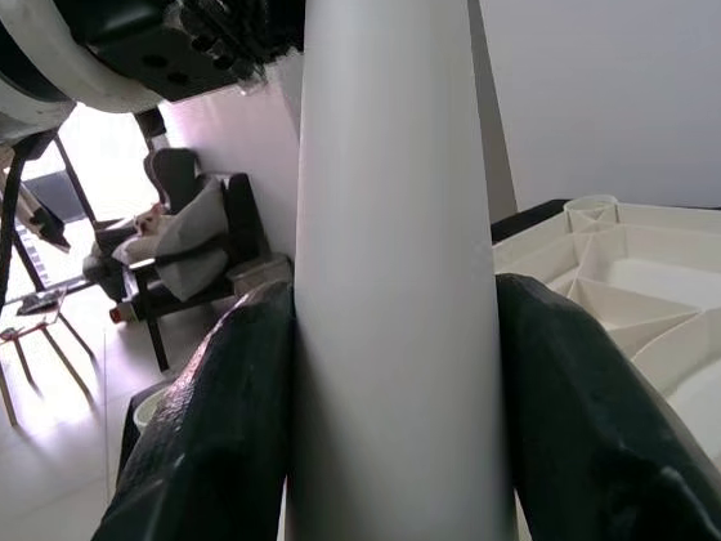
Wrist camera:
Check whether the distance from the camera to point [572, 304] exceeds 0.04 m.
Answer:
yes
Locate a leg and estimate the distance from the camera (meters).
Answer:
[393, 276], 0.075 m
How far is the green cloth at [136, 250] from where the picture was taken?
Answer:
green cloth not visible
